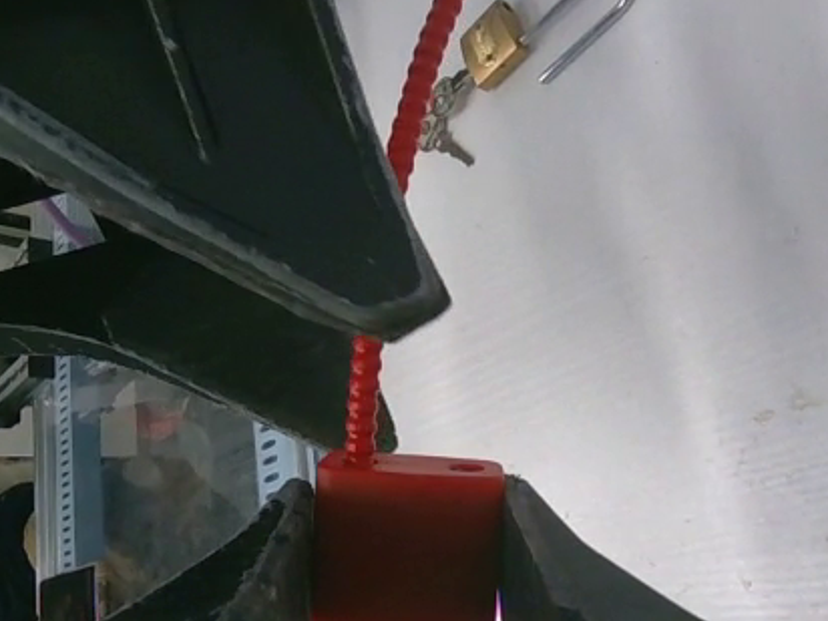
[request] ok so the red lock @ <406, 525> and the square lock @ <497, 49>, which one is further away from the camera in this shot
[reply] the square lock
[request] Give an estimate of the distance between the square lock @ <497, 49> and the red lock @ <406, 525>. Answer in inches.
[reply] 10.7 inches
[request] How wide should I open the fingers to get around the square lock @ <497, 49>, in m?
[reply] 0.030 metres
